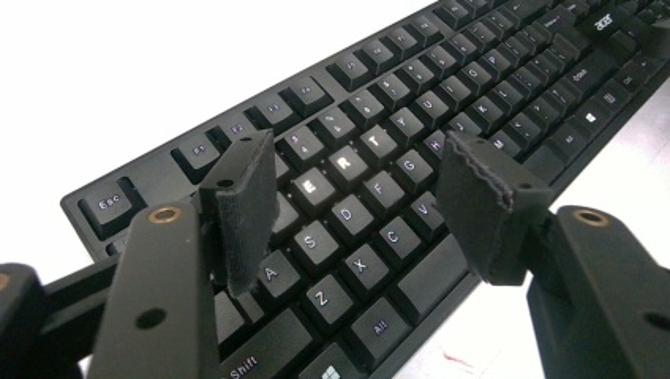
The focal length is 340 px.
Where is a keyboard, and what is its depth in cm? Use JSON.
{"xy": [528, 75], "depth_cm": 19.0}
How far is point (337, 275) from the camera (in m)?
0.13
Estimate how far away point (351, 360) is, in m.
0.12
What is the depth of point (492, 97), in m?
0.18
